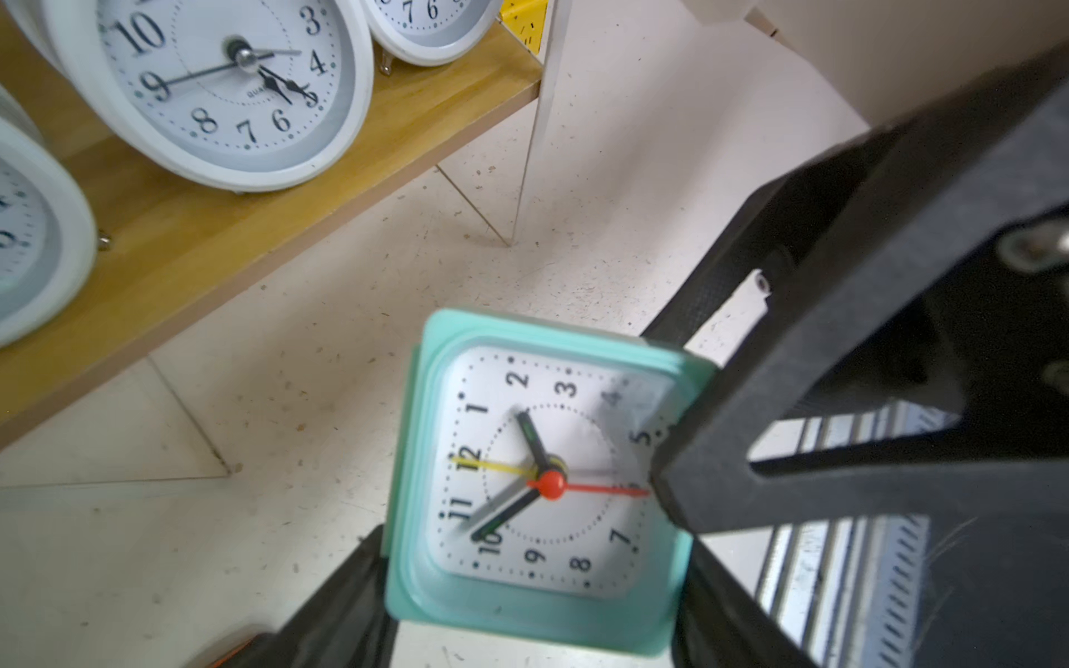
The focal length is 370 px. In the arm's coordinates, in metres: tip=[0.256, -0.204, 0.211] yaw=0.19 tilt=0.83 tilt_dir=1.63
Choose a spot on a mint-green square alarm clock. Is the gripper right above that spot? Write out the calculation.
Mint-green square alarm clock: pixel (518, 399)
Going straight down, the gripper lands at: (532, 544)
Gap right in the image ≈ -0.008 m
Gap up in the image ≈ 0.027 m
Image right, in the arm's axes = (cos(yaw), sin(yaw)) = (cos(0.19), sin(0.19)) = (0.982, 0.189)
Image up, in the arm's axes = (-sin(yaw), cos(yaw)) = (-0.189, 0.982)
Move = gap right × image right + gap up × image up = -0.008 × (0.982, 0.189) + 0.027 × (-0.189, 0.982) = (-0.013, 0.025) m
Target = tip + move = (0.256, -0.204) + (-0.013, 0.025) = (0.243, -0.179) m
Length of the move = √((-0.013)² + 0.025²) = 0.028 m
Lined up (within 0.02 m)? 0.028 ≥ 0.02, so no
